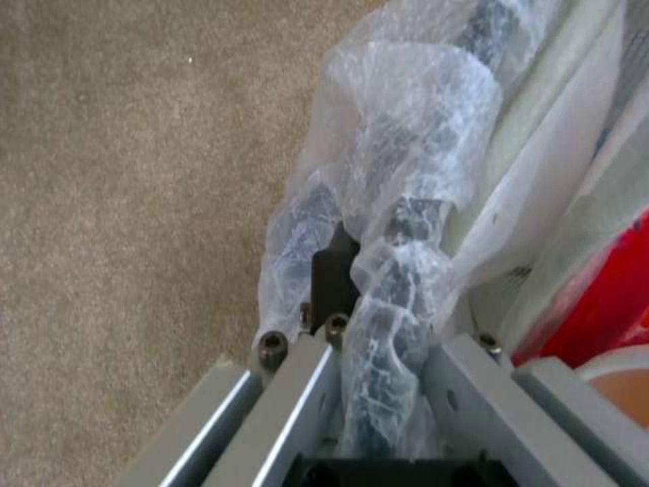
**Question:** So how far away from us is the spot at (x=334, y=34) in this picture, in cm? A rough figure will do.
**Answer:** approx. 43 centimetres

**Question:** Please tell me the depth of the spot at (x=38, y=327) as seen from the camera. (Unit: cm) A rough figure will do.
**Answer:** approx. 34 centimetres

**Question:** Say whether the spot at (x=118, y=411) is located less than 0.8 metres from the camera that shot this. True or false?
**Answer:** true

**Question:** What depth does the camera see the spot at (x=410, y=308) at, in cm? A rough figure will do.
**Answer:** approx. 9 centimetres

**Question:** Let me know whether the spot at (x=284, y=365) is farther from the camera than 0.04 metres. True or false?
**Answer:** true

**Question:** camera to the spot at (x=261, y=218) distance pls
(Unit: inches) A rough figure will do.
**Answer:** approx. 15 inches

